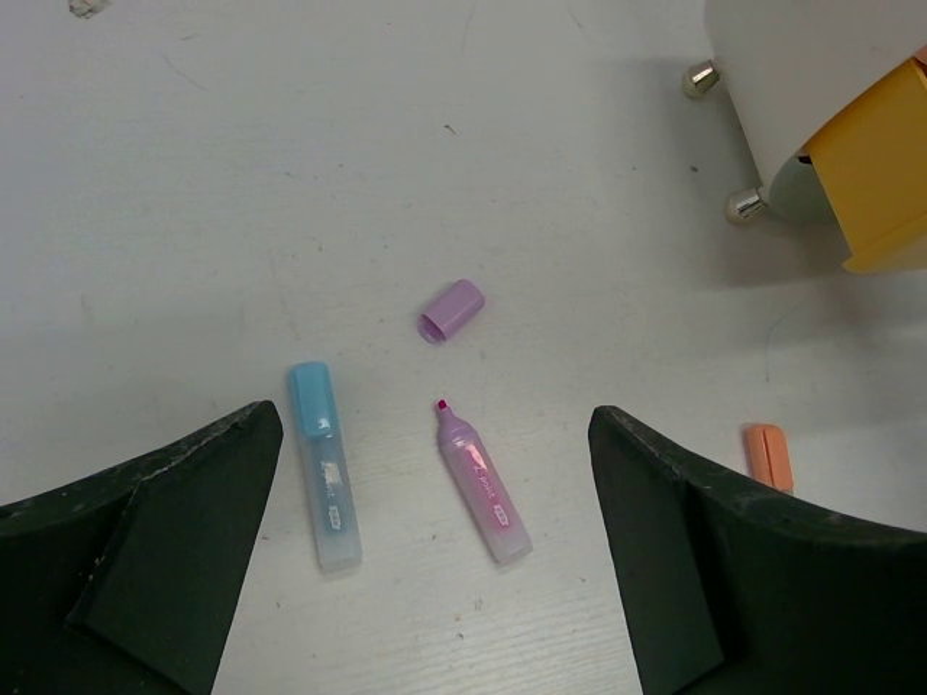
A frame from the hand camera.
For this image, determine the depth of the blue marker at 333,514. 0.316 m
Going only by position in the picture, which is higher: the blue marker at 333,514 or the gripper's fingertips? the gripper's fingertips
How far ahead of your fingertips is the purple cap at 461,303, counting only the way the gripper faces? 0.173 m
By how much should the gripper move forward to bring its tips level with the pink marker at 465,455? 0.086 m
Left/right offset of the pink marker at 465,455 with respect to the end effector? right: 0.012 m
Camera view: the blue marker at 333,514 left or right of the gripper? left
